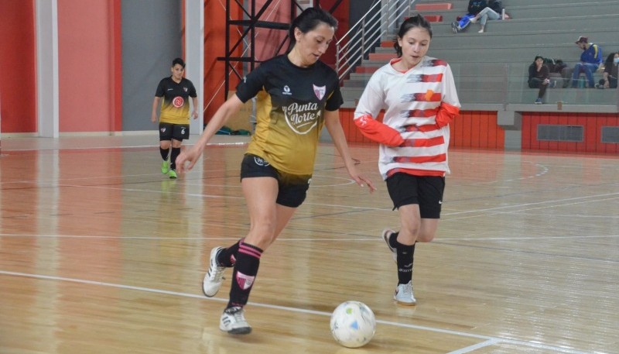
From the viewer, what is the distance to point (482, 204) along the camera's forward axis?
1067cm

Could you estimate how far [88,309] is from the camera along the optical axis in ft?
15.8

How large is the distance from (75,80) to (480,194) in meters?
16.4

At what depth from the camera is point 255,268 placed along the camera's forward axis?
14.7ft

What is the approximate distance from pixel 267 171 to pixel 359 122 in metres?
0.93

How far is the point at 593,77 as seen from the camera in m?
21.5

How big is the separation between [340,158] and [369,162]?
1.42 meters

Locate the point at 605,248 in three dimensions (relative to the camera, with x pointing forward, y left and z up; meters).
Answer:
(7.48, -2.41, -0.58)

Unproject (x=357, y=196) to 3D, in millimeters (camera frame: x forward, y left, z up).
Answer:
(11523, -606, -242)

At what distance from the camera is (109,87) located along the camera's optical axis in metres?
26.3

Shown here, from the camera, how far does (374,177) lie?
1409 centimetres

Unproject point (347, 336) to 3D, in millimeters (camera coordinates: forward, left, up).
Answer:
(4156, -170, -720)

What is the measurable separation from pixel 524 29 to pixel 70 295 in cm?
2173

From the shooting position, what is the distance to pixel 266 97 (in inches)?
188

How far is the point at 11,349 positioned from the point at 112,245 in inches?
127

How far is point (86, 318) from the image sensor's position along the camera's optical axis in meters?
4.60

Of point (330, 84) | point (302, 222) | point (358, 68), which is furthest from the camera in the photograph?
point (358, 68)

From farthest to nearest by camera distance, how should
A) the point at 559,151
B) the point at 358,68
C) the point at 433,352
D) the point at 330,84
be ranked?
the point at 358,68 > the point at 559,151 > the point at 330,84 > the point at 433,352

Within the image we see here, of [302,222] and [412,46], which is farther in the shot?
[302,222]

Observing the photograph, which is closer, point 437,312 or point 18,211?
point 437,312

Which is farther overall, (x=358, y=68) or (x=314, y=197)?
(x=358, y=68)

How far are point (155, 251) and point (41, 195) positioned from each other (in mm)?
4315

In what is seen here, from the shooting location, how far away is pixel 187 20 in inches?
1094
